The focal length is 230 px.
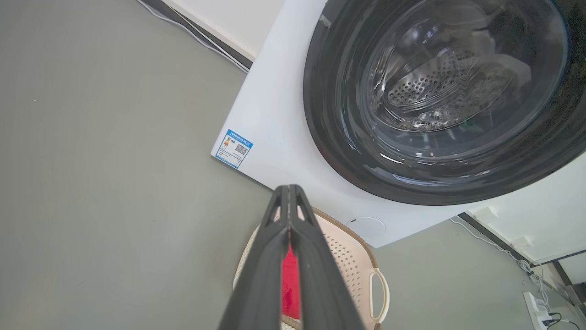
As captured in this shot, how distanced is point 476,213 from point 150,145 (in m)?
1.43

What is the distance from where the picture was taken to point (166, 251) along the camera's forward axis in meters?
0.42

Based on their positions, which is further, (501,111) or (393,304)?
(393,304)

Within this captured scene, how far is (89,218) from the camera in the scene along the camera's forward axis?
391 millimetres

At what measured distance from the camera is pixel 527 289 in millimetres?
1080

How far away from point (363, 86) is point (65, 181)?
0.58 metres

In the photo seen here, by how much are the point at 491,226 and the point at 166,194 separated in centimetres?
148.8

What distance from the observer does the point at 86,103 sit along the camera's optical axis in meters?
0.51

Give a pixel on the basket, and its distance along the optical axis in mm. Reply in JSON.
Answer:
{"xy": [352, 261], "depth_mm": 521}

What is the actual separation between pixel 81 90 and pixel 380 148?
706 mm

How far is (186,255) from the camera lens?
43.8 centimetres

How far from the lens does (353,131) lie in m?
0.42

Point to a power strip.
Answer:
[535, 307]

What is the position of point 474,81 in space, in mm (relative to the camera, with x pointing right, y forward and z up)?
(319, 376, 134)

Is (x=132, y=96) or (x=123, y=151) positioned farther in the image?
(x=132, y=96)

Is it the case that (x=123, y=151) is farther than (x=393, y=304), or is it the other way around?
(x=393, y=304)

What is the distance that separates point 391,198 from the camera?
486mm

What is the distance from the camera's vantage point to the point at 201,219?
492 mm

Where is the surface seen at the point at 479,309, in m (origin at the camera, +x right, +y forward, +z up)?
(0.726, 0.815, -0.578)
